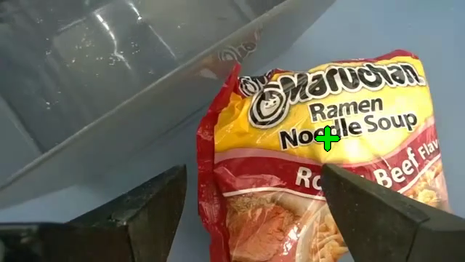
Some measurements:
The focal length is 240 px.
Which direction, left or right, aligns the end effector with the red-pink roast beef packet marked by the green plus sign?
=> right
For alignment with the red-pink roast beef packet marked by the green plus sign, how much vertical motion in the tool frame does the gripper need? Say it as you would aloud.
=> up: two centimetres
